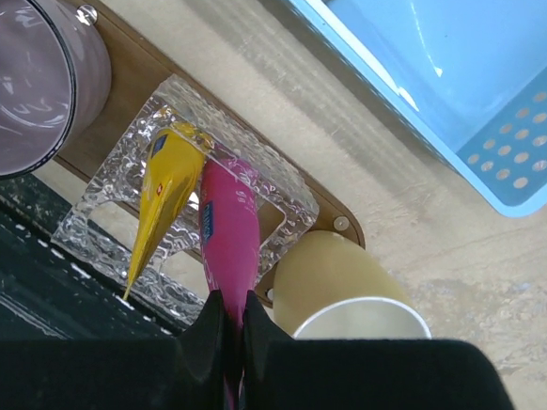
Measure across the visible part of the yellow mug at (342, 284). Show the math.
True span: about 7.5 cm
Opposite edges: (273, 284), (398, 284)
Span in the image = 398 - 273 = 125 px
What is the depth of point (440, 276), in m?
0.354
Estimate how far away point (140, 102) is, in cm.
26.3
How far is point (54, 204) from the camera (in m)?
0.314
